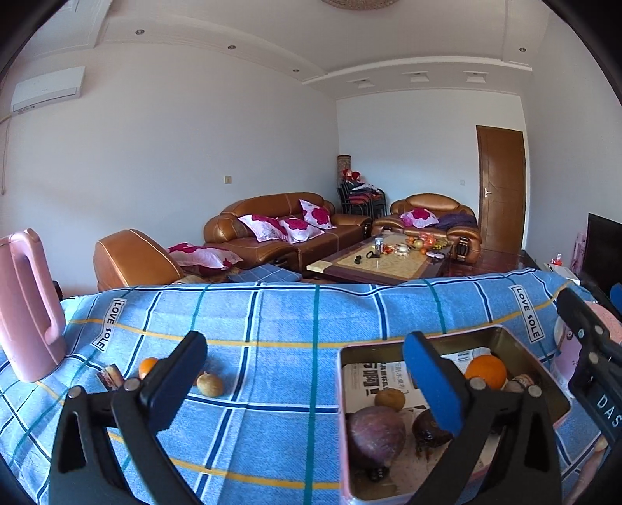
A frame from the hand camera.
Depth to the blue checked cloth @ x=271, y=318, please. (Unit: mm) 275 mm
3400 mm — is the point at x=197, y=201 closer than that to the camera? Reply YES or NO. YES
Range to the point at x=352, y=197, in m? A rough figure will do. 3.68 m
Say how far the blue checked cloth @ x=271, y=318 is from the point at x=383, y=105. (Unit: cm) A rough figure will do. 456 cm
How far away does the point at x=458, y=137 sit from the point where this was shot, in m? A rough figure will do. 2.88 m
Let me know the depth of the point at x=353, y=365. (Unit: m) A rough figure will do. 0.22 m
